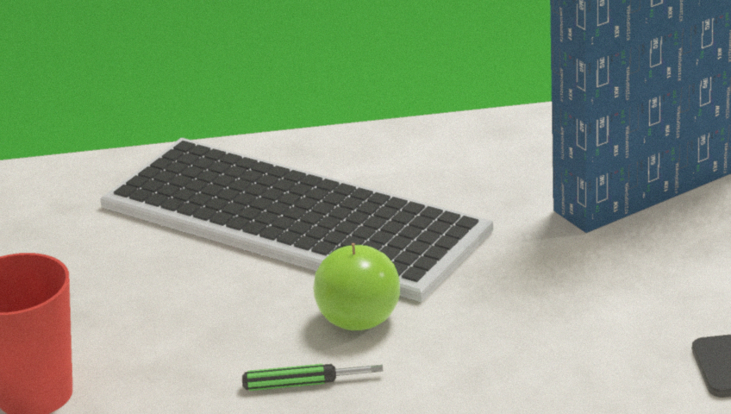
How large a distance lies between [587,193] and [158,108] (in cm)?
219.8

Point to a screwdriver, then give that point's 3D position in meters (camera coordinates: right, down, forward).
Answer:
[299, 375], at (-0.054, 0.138, 1.522)

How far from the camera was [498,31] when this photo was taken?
397.9 cm

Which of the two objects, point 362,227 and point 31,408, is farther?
point 362,227

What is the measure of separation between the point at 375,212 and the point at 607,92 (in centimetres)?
24.4

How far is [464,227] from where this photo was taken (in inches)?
66.72

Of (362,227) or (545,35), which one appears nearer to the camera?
(362,227)

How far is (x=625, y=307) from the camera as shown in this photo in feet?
5.24

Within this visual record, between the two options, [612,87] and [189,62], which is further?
[189,62]

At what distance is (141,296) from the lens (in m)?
1.66

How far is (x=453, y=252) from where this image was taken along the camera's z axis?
1663 millimetres

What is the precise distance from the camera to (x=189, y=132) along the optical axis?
145.04 inches

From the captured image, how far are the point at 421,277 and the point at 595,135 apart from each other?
0.658 ft

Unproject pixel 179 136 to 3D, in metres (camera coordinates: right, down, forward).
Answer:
(-0.366, -0.138, 3.671)

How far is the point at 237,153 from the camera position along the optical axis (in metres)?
1.84

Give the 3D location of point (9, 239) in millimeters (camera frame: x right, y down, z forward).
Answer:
(-335, 30, 1757)

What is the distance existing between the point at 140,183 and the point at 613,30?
1.600ft

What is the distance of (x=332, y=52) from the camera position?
394.5cm
